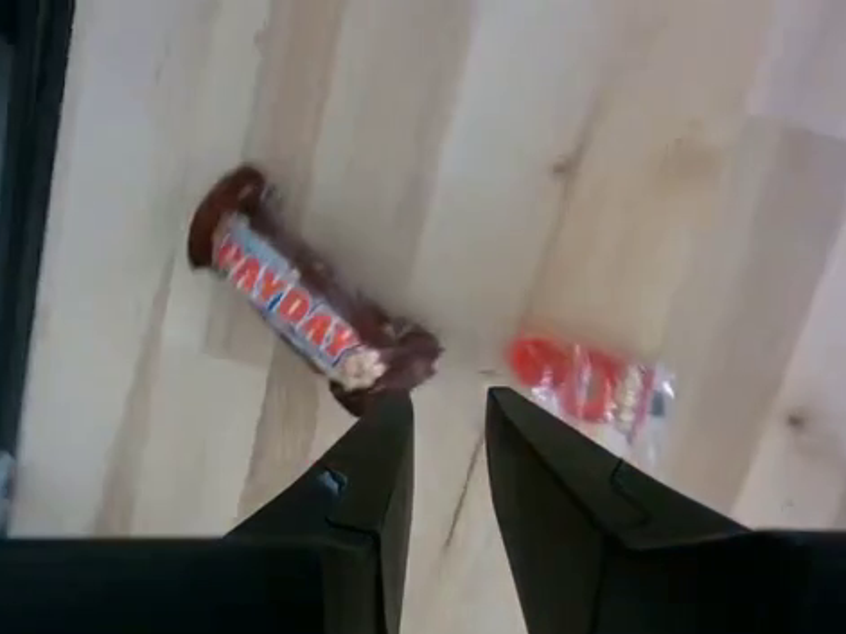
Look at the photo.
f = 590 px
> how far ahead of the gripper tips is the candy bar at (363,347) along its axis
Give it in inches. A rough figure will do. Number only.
3
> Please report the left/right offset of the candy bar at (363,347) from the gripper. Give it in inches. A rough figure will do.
left: 1
